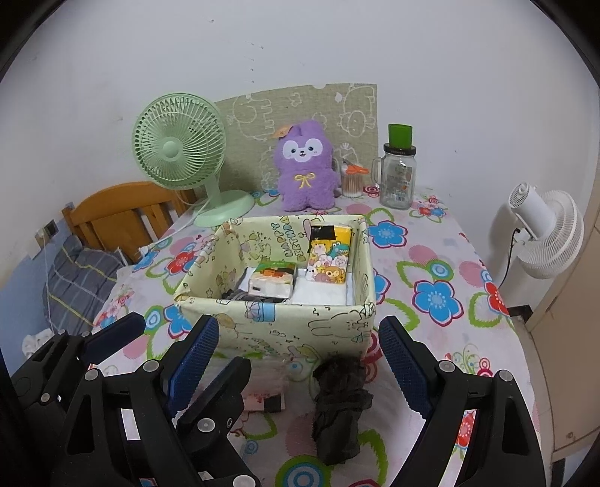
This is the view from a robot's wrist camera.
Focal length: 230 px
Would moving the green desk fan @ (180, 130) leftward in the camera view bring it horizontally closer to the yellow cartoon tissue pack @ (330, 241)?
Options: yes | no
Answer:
no
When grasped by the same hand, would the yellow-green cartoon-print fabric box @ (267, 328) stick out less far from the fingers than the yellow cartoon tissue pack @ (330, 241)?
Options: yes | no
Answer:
no
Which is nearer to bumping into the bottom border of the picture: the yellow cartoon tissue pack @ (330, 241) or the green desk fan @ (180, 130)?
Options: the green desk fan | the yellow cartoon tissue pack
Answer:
the yellow cartoon tissue pack
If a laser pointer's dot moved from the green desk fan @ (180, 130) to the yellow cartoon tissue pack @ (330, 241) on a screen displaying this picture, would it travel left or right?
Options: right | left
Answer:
right
